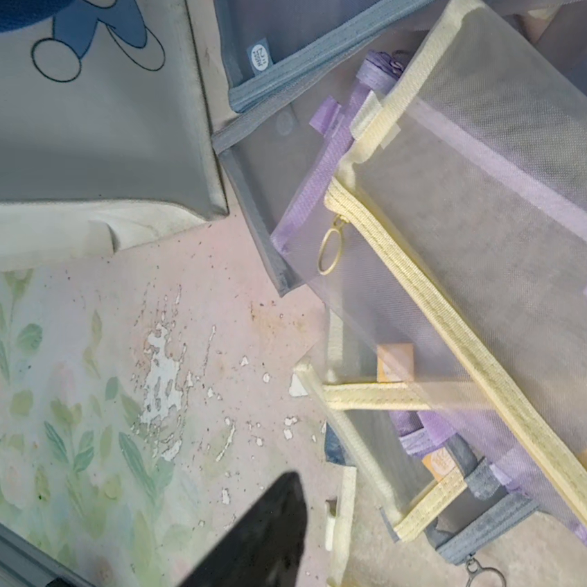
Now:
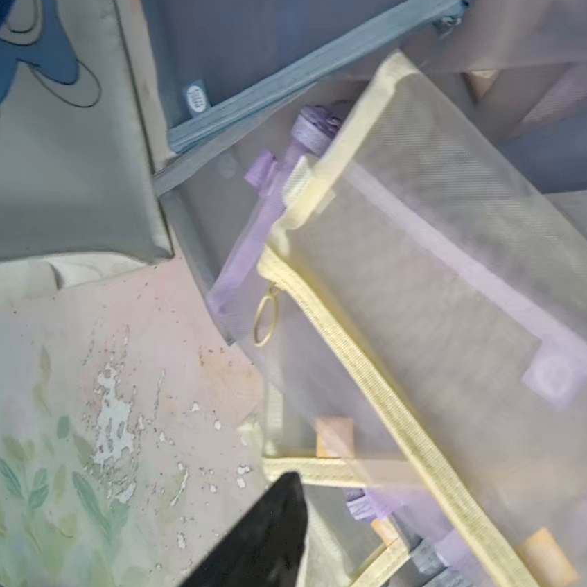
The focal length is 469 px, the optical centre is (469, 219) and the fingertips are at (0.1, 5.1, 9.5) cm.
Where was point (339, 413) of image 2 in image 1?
[401, 338]
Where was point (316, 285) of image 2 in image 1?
[380, 216]
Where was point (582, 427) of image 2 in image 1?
out of view
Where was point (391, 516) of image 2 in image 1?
[450, 440]
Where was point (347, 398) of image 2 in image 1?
[409, 321]
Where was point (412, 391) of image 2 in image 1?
[474, 311]
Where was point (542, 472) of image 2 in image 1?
out of view
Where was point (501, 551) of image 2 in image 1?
[563, 458]
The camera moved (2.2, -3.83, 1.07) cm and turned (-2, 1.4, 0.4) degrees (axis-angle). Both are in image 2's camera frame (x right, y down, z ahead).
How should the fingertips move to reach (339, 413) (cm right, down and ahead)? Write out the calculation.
Same point in image 1: (401, 338)
Lens distortion: small
Corrected for the turn = (401, 338) rotated by (2, -1.4, -0.4) degrees = (391, 322)
Shift in y = 322 - 413 = -91 px
Pixels from centre = 322 - 219 = 103 px
Depth = (focal length * move down - pixels from centre * move ahead) / shift = (469 * (-3.83) - 103 * 1.07) / (-91) = (-1796.27 - 110.21) / (-91) = -1906.48 / (-91) = 21.0 cm
Right of the camera ≈ -5.8 cm
Down from the camera ≈ 8.1 cm
From the fingertips = (right, down, depth) - fingertips = (-5.8, 8.1, 21.0) - (0.1, 5.1, 9.5) = (-5.9, 3.0, 11.5) cm
If I closed now, would that point be between the fingertips? no
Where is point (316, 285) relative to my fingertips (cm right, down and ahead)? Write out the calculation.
Same point in image 1: (380, 216)
Lens distortion: small
Corrected for the turn = (380, 216) rotated by (2, -1.4, -0.4) degrees = (368, 200)
Shift in y = 200 - 285 = -85 px
Pixels from centre = 200 - 219 = -19 px
Depth = (focal length * move down - pixels from centre * move ahead) / shift = (469 * (-3.83) - (-19) * 1.07) / (-85) = (-1796.27 - (-20.33)) / (-85) = -1775.94 / (-85) = 20.9 cm
Right of the camera = (x - centre x) * depth / focal length = (316 - 469) * 20.9 / 469 = -6.8 cm
Down from the camera = (y - centre y) * depth / focal length = (285 - 219) * 20.9 / 469 = 2.9 cm
From the fingertips = (right, down, depth) - fingertips = (-6.8, 2.9, 20.9) - (0.1, 5.1, 9.5) = (-6.9, -2.2, 11.4) cm
If I closed now, would that point be between the fingertips? no
